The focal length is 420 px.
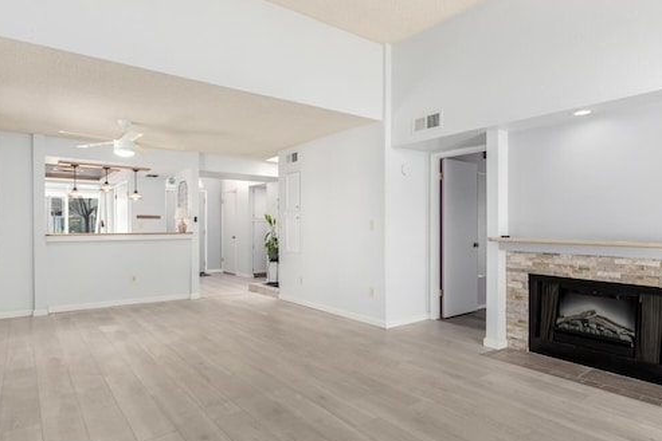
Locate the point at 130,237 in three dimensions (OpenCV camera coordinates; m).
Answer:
(-3.12, 0.27, 6.56)

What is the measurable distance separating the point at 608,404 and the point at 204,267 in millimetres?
9534

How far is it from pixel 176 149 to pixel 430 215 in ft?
14.1

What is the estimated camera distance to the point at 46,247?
5.86m

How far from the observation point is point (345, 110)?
190 inches

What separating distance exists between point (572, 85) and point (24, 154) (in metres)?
6.64

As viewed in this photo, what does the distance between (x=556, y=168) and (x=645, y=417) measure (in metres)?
2.19

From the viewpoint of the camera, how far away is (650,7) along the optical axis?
2991mm

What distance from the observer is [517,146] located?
4.24m

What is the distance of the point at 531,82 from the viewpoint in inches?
145

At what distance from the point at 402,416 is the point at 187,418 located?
54.0 inches

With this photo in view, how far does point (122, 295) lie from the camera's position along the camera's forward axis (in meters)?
6.46

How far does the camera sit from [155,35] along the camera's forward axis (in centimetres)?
348

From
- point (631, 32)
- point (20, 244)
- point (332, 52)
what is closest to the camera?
point (631, 32)

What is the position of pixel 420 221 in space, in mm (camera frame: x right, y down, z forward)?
(1183, 17, 5440)

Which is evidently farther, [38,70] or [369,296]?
[369,296]

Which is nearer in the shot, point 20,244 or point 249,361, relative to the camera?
point 249,361

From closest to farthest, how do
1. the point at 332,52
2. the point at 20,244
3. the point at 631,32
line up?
the point at 631,32, the point at 332,52, the point at 20,244

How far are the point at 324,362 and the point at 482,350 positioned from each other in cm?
160

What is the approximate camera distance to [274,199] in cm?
939

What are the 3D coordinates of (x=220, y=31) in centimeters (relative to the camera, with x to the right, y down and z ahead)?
(-100, -173, 383)

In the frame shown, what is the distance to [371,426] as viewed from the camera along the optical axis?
2.53 meters

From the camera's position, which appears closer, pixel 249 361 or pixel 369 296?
pixel 249 361
